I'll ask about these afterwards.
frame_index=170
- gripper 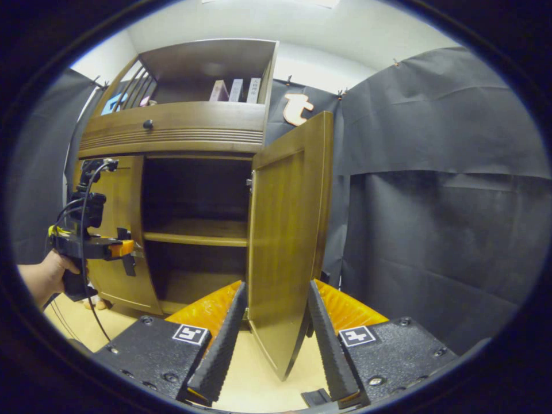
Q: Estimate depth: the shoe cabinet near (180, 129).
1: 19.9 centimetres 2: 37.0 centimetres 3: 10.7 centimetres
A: 2
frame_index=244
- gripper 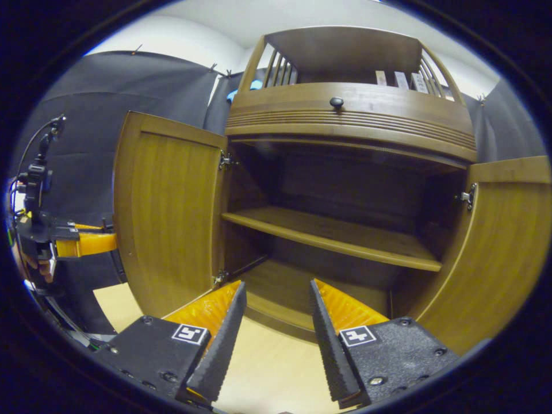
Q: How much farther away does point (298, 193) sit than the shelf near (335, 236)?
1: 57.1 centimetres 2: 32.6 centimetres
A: 2
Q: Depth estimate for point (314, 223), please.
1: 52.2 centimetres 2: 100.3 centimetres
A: 1
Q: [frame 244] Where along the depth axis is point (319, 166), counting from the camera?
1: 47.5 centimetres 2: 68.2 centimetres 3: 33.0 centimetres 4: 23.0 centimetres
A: 2
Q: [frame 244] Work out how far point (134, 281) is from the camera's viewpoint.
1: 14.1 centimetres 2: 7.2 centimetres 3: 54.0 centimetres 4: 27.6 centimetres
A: 4
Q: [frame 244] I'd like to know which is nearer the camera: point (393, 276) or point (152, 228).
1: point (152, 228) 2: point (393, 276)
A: 1
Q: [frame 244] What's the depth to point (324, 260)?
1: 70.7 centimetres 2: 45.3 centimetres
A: 1
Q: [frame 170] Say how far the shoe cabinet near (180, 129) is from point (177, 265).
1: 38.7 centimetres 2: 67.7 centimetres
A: 2
